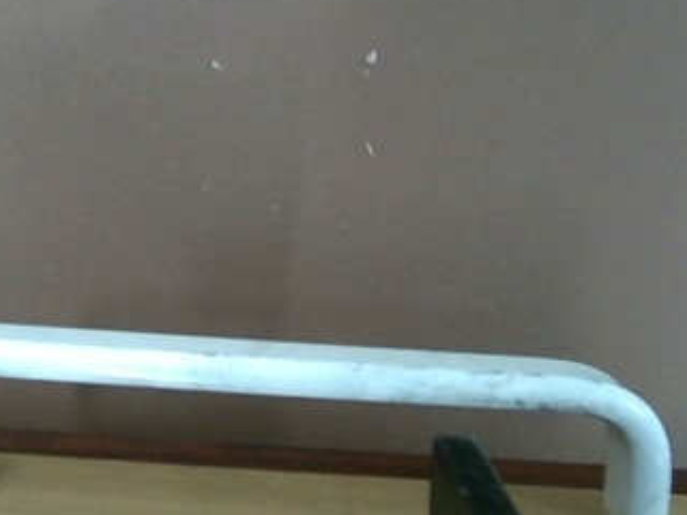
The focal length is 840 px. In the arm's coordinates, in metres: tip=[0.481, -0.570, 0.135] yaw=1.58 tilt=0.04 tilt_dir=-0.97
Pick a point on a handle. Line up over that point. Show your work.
Handle: at (232, 368)
Where the gripper would land: (223, 291)
Offset right in the picture ≈ 0.009 m
Offset up in the picture ≈ 0.021 m (measured parallel to the ground, though from here the point appears below the landing spot)
Picture right, in the arm's axes = (cos(yaw), sin(yaw)) = (cos(1.58), sin(1.58)) = (-0.009, 1.000)
Picture up, in the arm's axes = (-sin(yaw), cos(yaw)) = (-1.000, -0.009)
Move = offset right * picture right + offset up * picture up = 0.009 * (-0.009, 1.000) + 0.021 * (-1.000, -0.009) = (-0.021, 0.009) m
Target = tip + move = (0.481, -0.570) + (-0.021, 0.009) = (0.460, -0.561) m
Length of the move = sqrt((-0.021)^2 + 0.009^2) = 0.023 m
Lined up already (within 0.02 m)? 0.023 >= 0.02, so no
